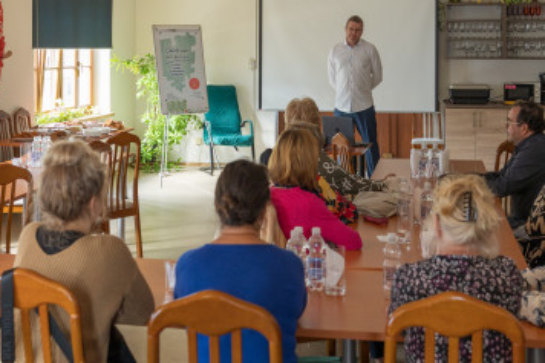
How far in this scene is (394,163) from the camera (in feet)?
21.5

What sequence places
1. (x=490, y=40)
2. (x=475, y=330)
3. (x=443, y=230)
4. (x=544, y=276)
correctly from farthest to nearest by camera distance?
(x=490, y=40), (x=544, y=276), (x=443, y=230), (x=475, y=330)

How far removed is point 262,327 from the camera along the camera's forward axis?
216 centimetres

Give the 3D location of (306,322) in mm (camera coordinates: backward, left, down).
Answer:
(-2775, -102, 418)

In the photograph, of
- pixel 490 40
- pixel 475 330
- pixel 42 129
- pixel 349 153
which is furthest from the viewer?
pixel 490 40

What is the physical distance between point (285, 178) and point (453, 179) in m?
1.33

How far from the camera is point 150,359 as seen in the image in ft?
7.47

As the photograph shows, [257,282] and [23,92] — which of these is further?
[23,92]

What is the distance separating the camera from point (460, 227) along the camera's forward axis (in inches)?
99.3

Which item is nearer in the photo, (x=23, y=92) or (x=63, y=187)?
(x=63, y=187)

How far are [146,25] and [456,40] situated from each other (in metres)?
4.14

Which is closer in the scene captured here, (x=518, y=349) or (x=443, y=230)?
(x=518, y=349)

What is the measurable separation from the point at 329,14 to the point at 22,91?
4315 millimetres

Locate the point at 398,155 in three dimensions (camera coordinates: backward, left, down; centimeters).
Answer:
(-1210, -164, -34)

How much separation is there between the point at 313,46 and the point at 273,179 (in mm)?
8201

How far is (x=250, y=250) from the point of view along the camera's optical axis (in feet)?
8.22

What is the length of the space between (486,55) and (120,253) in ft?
31.3

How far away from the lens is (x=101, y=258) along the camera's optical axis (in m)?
2.59

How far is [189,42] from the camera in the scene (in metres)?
10.9

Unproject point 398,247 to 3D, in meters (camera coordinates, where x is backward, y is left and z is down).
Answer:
(-3.59, -0.48, 0.25)

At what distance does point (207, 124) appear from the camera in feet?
37.9

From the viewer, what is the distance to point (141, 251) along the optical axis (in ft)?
21.3

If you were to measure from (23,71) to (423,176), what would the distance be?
209 inches
